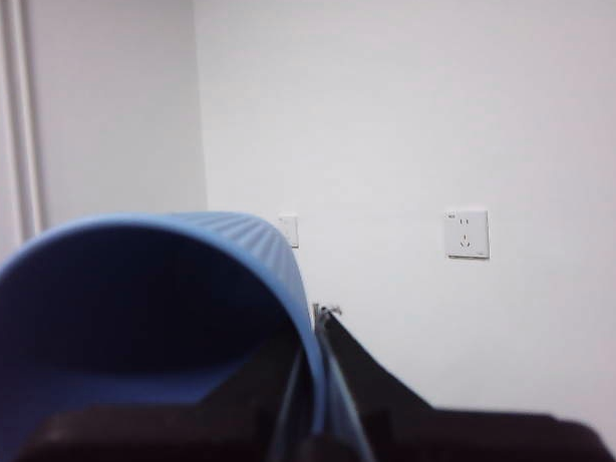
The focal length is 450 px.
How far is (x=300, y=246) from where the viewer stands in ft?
3.564

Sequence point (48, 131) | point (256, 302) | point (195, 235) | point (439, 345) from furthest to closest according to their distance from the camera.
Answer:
point (48, 131) → point (439, 345) → point (256, 302) → point (195, 235)

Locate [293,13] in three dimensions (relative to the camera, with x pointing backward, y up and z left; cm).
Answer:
(-102.7, 49.1, 3.3)

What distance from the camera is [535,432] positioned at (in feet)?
0.182

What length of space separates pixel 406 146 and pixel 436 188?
10.4 centimetres

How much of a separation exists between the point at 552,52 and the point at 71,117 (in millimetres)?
986

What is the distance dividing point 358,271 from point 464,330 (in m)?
0.253

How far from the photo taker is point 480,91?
0.776 m

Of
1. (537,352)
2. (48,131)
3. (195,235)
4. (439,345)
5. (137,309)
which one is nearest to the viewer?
(195,235)

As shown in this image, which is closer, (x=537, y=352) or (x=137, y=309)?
(x=137, y=309)

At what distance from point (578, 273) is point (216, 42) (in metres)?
0.985

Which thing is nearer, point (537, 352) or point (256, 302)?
point (256, 302)

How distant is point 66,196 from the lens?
1.057 metres

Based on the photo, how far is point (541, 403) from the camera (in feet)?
2.504

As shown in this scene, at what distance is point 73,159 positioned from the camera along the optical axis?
3.481 ft

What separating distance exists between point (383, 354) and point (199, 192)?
25.96 inches

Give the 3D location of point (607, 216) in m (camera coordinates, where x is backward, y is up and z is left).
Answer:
(-0.664, 0.021, -0.443)

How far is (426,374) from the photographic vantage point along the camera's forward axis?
923 millimetres

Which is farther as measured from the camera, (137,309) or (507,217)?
(507,217)

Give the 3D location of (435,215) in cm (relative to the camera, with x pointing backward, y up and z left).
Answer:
(-85.6, 2.9, -24.3)

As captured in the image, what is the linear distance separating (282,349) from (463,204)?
775 millimetres

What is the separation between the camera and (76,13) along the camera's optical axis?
1.050 metres

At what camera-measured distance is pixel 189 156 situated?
1232 millimetres
